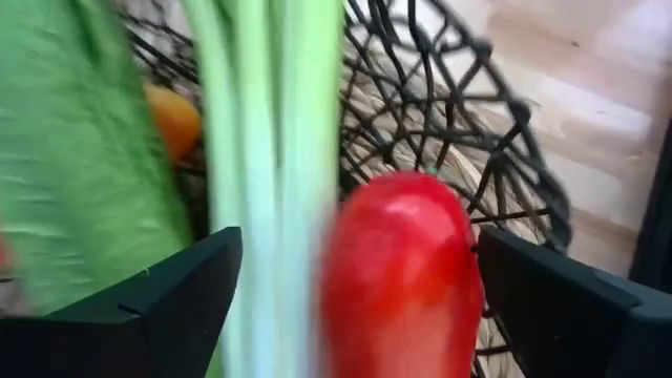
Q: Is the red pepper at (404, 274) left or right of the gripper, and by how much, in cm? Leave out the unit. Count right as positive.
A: 1.1
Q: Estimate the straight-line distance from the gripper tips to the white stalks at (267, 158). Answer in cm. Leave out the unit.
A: 4.8
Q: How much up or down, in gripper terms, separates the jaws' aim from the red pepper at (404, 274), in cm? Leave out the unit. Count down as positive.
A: 0.6
